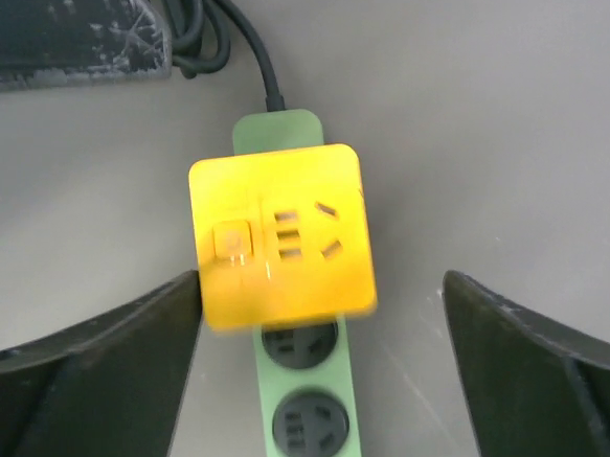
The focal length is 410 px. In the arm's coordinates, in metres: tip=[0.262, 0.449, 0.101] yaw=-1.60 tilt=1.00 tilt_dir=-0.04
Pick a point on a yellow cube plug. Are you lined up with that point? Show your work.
Yellow cube plug: pixel (280, 236)
Spot straight below the gripper: (324, 279)
Offset right in the picture ≈ -0.015 m
Offset up in the picture ≈ 0.015 m
Picture right, in the arm's axes = (cos(yaw), sin(yaw)) = (cos(-1.60), sin(-1.60)) = (-0.029, -1.000)
Picture up, in the arm's axes = (-sin(yaw), cos(yaw)) = (1.000, -0.029)
Move = offset right * picture right + offset up * picture up = -0.015 * (-0.029, -1.000) + 0.015 * (1.000, -0.029) = (0.015, 0.015) m
New position = tip + move = (0.262, 0.449) + (0.015, 0.015) = (0.277, 0.464) m
Length of the move = sqrt(0.015^2 + 0.015^2) = 0.021 m
Lined up (within 0.02 m)? 0.021 >= 0.02, so no
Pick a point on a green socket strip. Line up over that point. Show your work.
Green socket strip: pixel (309, 410)
Spot straight below the gripper: (324, 279)
Offset right in the picture ≈ -0.006 m
Offset up in the picture ≈ -0.062 m
Picture right, in the arm's axes = (cos(yaw), sin(yaw)) = (cos(-1.60), sin(-1.60)) = (-0.029, -1.000)
Picture up, in the arm's axes = (-sin(yaw), cos(yaw)) = (1.000, -0.029)
Move = offset right * picture right + offset up * picture up = -0.006 * (-0.029, -1.000) + (-0.062) * (1.000, -0.029) = (-0.062, 0.008) m
New position = tip + move = (0.262, 0.449) + (-0.062, 0.008) = (0.200, 0.457) m
Length of the move = sqrt((-0.062)^2 + 0.008^2) = 0.063 m
Lined up before moving (within 0.02 m)? 0.063 >= 0.02, so no
